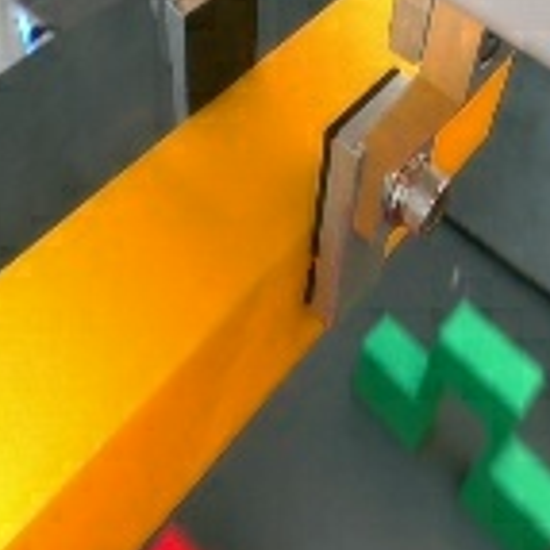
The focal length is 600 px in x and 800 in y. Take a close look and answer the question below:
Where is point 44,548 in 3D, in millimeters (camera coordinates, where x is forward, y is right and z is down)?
(101, -41, 36)

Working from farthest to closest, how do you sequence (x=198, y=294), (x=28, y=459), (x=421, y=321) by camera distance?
1. (x=421, y=321)
2. (x=198, y=294)
3. (x=28, y=459)

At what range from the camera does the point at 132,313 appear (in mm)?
118

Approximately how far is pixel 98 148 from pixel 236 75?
30.5 centimetres

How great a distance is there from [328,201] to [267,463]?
340 mm

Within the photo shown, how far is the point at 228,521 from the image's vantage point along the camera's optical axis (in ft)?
1.375

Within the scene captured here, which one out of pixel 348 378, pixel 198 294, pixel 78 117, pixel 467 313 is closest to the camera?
pixel 198 294

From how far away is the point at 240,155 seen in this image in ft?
0.472

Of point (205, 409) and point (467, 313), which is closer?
point (205, 409)

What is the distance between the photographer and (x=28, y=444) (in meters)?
0.101

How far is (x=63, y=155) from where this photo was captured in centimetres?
42.0

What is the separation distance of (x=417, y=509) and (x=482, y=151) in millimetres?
273

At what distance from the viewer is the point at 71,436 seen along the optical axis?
0.103 metres

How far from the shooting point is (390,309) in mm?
530

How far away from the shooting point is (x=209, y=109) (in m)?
0.151

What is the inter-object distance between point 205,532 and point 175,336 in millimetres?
324

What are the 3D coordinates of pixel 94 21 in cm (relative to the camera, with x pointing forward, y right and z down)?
(43.7, -13.0, -13.7)

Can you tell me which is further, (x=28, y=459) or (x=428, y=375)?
(x=428, y=375)

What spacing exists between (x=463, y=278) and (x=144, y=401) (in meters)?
0.486

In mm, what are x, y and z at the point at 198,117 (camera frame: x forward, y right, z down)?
(149, -19, -29)

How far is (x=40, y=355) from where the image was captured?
11.0cm

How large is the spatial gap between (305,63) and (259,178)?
38 millimetres

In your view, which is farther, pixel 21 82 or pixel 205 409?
pixel 21 82
